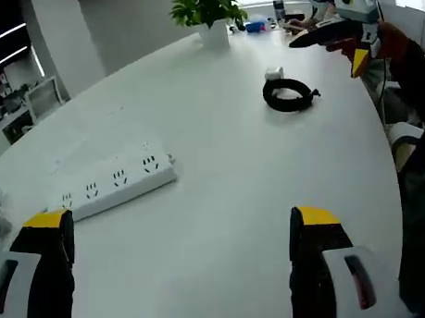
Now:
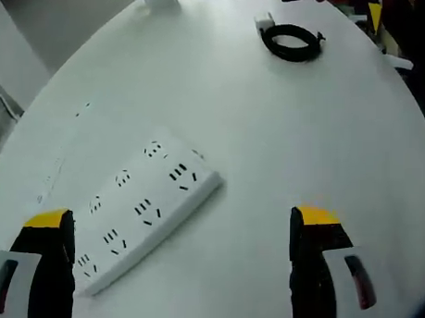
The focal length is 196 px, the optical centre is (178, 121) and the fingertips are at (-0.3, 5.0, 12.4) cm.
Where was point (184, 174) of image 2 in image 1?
[151, 162]
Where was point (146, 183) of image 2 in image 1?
[128, 161]
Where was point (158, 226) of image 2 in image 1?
[122, 188]
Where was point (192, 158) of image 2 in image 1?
[163, 157]
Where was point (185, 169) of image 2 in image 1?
[153, 160]
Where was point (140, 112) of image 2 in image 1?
[152, 124]
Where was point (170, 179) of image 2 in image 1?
[142, 163]
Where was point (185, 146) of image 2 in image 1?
[163, 149]
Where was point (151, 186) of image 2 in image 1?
[129, 163]
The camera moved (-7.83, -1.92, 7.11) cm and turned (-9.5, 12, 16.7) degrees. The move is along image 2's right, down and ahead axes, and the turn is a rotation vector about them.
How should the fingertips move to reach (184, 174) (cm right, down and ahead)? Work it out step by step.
Match in image 1: (151, 162)
Lens distortion: small
With the camera's turn undone = (151, 162) rotated by (9.5, -12, -16.7) degrees = (118, 143)
Disparity in x = 118 - 184 = -66 px
Pixels from centre = 118 - 178 = -60 px
Depth = (focal length * move right - pixels from centre * move ahead) / disparity = (196 * (-7.83) - (-60) * 7.11) / (-66) = (-1534.68 - (-426.6)) / (-66) = -1108.08 / (-66) = 16.8 cm
Right of the camera = (x - centre x) * depth / focal length = (184 - 178) * 16.8 / 196 = 0.5 cm
Down from the camera = (y - centre y) * depth / focal length = (174 - 121) * 16.8 / 196 = 4.5 cm
Offset = (right, down, depth) - fingertips = (0.5, 4.5, 16.8) - (-0.3, 5.0, 12.4) = (0.8, -0.5, 4.4) cm
Is that point where the fingertips would close? no
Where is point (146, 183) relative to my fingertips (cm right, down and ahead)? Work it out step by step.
Match in image 1: (128, 161)
Lens distortion: small
With the camera's turn undone = (128, 161) rotated by (9.5, -12, -16.7) degrees = (94, 149)
Disparity in x = 94 - 146 = -52 px
Pixels from centre = 94 - 178 = -84 px
Depth = (focal length * move right - pixels from centre * move ahead) / disparity = (196 * (-7.83) - (-84) * 7.11) / (-52) = (-1534.68 - (-597.24)) / (-52) = -937.44 / (-52) = 18.0 cm
Right of the camera ~ -3.1 cm
Down from the camera ~ 5.9 cm
Offset = (right, down, depth) - fingertips = (-3.1, 5.9, 18.0) - (-0.3, 5.0, 12.4) = (-2.8, 0.9, 5.6) cm
Is that point where the fingertips would close? no
